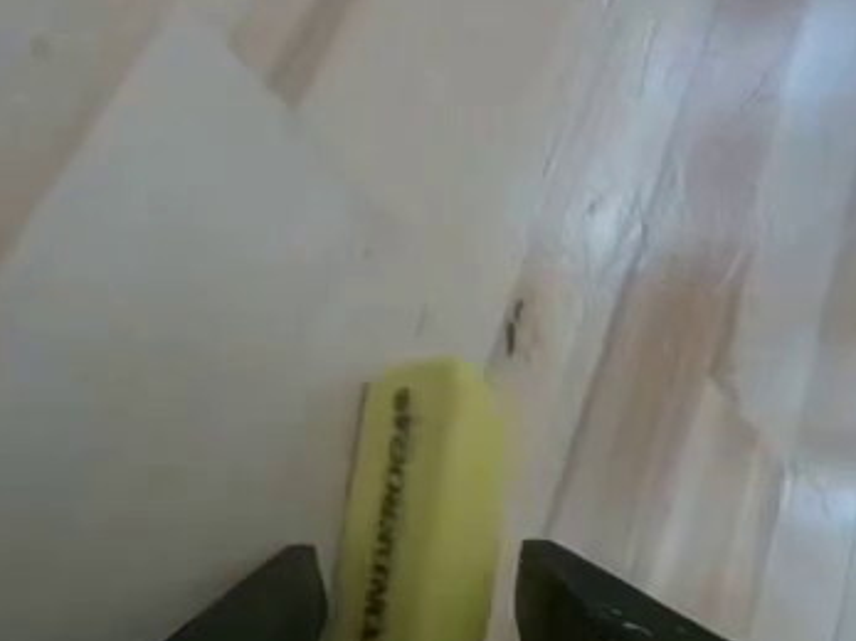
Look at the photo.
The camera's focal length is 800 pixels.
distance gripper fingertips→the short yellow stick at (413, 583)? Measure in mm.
5 millimeters

